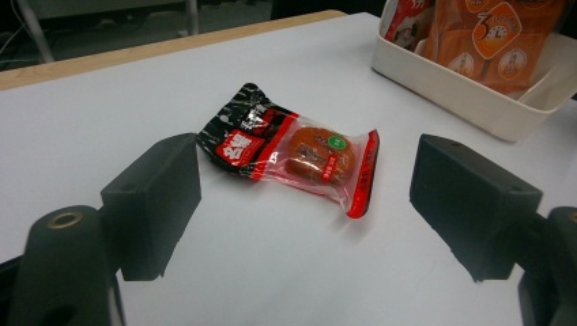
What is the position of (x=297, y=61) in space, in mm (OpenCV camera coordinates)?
(15, -142, 413)

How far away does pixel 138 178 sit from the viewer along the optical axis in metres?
0.071

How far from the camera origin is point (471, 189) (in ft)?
0.263

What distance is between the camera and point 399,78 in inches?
15.72

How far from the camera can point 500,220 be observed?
2.87 inches

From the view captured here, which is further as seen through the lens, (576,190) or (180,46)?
(180,46)

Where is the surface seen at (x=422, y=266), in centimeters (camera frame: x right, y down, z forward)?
(9.7, 7.5, 21.1)

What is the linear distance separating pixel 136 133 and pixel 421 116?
1.034 ft

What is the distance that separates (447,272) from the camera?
0.211 m

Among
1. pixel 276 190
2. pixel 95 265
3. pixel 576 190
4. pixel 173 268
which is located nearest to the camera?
pixel 95 265

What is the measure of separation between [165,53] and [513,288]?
1.425ft

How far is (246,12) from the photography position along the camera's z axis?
7.509 ft

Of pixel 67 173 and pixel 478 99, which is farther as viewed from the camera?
pixel 478 99

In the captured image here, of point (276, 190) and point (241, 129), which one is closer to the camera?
point (276, 190)

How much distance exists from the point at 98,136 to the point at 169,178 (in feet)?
0.722

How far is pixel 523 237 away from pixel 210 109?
28.0 cm

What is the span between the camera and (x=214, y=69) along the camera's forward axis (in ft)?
1.188

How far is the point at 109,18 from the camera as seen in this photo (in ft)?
5.658

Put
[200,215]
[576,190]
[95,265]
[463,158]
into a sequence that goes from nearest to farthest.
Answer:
1. [95,265]
2. [463,158]
3. [200,215]
4. [576,190]

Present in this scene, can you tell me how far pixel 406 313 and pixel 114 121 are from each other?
28.1 cm

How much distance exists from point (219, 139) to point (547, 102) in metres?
0.384

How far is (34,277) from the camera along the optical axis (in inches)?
1.94

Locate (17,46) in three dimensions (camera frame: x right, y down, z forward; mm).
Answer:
(-1318, -565, 1430)
